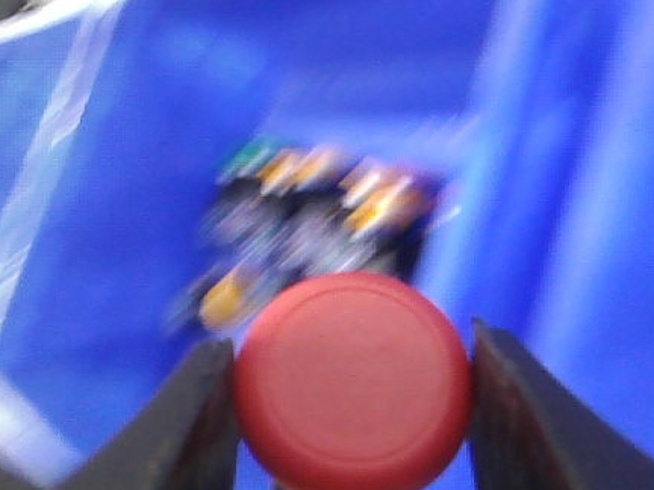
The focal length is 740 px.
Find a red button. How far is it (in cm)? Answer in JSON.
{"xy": [355, 374], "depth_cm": 10.1}
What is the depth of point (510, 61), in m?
0.240
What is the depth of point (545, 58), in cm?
25.2
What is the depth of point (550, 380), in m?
0.096
